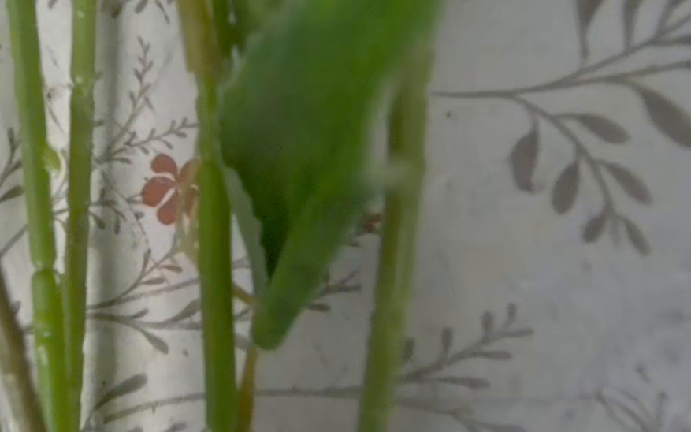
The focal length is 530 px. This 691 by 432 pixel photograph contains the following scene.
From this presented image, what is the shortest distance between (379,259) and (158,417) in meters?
0.06

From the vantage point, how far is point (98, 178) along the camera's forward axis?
0.342ft

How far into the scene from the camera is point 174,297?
10.4cm

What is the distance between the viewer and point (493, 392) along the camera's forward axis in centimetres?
10.0

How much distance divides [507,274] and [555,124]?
2.4cm

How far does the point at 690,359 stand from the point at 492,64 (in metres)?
0.05

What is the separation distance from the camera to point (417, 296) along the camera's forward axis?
0.10 meters

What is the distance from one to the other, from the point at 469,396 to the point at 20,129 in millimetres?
101

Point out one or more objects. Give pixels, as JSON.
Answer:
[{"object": "single stem", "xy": [220, 292]}]

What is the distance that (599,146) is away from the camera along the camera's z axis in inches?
3.80

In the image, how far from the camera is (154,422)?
0.11m

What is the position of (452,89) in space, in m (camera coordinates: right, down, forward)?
(0.017, -0.020, 0.098)

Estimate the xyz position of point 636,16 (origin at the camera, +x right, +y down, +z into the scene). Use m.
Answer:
(0.043, -0.029, 0.095)

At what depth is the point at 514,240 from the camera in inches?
3.88

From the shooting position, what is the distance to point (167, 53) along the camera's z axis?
101mm
